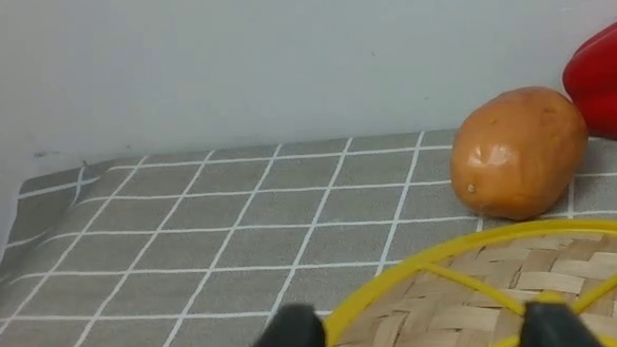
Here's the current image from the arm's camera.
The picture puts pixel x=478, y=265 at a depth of 41.7 cm.
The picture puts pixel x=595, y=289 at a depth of 37.5 cm.
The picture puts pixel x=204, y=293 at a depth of 48.0 cm.
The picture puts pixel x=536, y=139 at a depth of 45.4 cm.
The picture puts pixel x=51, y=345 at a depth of 47.0 cm.
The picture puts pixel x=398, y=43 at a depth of 57.0 cm.
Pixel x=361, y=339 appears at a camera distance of 39.5 cm.
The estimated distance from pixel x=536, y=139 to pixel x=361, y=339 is 13.6 cm.
